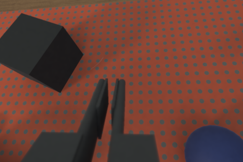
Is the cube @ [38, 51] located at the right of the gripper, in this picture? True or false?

false

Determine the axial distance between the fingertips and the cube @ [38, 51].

about 1.4 in

